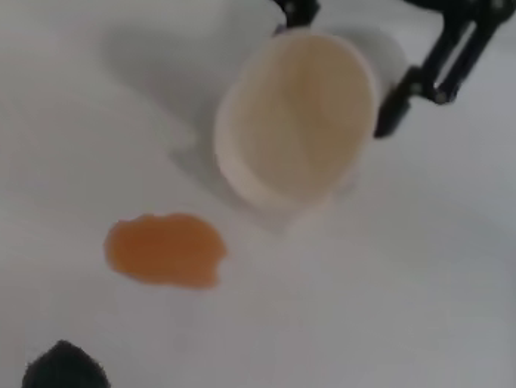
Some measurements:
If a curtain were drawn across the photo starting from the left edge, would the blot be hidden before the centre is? Yes
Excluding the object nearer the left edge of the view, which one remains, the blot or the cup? The cup
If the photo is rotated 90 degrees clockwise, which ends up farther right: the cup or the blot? The cup
